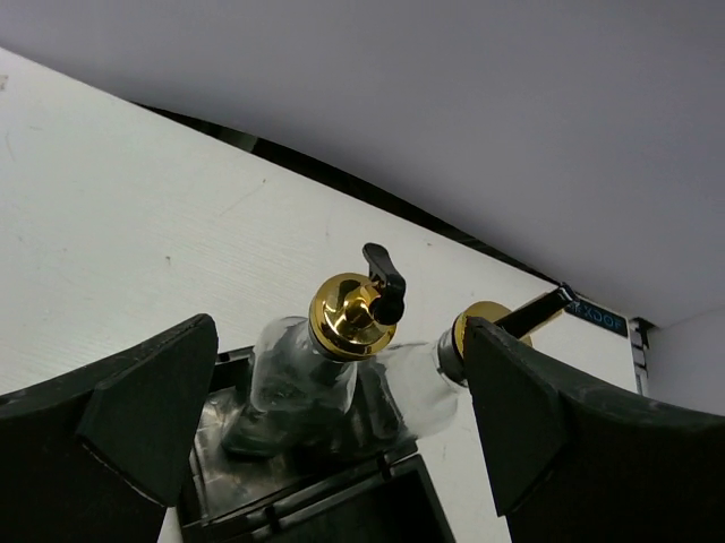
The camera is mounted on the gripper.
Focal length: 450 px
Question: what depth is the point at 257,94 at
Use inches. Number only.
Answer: 20.2

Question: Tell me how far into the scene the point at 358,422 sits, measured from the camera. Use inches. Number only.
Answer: 10.0

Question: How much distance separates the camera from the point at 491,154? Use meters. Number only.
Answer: 0.495

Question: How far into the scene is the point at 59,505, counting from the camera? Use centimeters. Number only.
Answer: 7.3

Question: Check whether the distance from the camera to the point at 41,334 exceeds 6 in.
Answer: yes

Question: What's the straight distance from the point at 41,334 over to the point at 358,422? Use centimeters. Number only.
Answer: 28.9

